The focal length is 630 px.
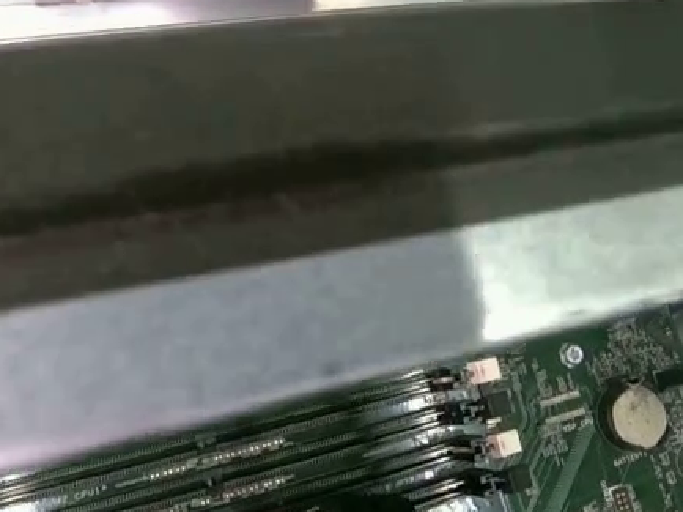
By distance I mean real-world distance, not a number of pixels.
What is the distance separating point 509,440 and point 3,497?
0.426 ft

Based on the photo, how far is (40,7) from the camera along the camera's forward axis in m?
0.212

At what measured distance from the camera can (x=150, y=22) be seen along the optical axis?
0.727 feet

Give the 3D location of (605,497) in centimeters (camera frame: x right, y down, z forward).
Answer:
(8.2, 7.5, 19.1)

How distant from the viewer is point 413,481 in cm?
17.5

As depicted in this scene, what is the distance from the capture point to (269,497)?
0.166 meters

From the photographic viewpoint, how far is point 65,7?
8.46 inches

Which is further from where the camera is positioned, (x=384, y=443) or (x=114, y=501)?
(x=384, y=443)

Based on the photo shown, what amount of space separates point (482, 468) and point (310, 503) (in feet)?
0.162

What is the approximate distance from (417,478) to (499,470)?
23 millimetres

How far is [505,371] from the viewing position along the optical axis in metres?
0.194

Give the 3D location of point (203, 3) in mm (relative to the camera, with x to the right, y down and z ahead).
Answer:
(-50, -91, 228)

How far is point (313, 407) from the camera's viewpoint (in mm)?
175

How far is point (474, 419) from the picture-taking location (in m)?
0.175

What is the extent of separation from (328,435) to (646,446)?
0.331ft

